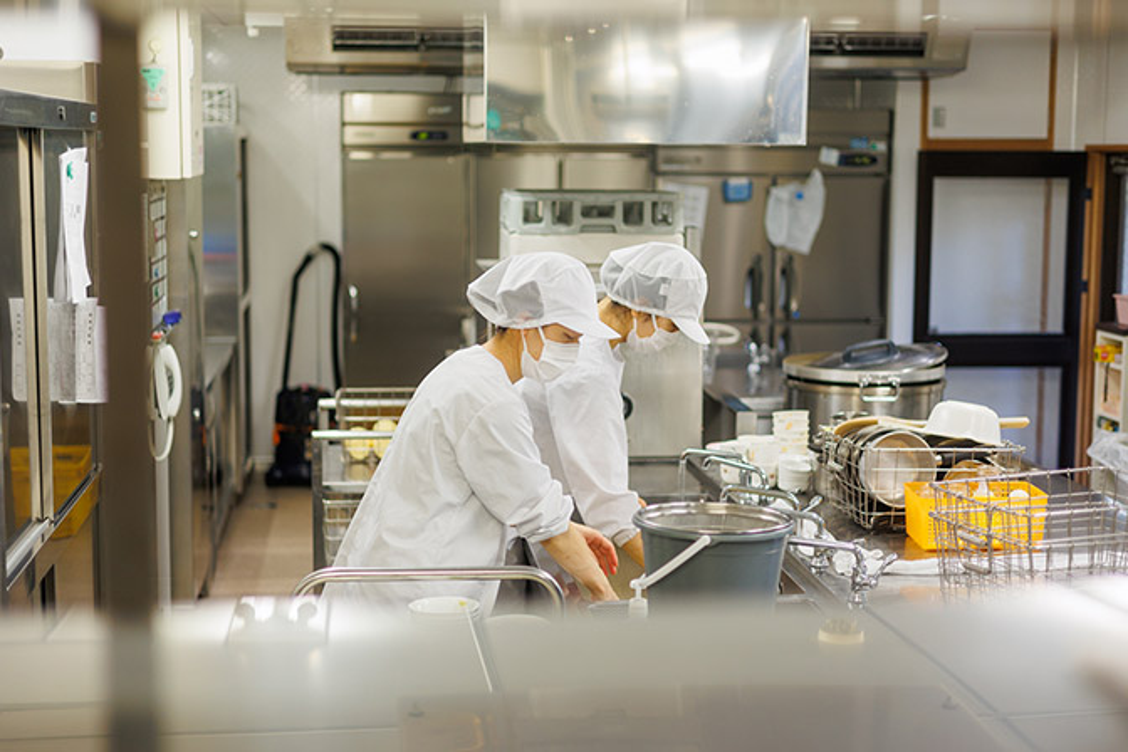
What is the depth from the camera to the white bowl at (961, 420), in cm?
284.8
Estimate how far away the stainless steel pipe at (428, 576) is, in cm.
179.1
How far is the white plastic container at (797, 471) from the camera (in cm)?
320.1
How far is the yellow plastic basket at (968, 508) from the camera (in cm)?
243.8
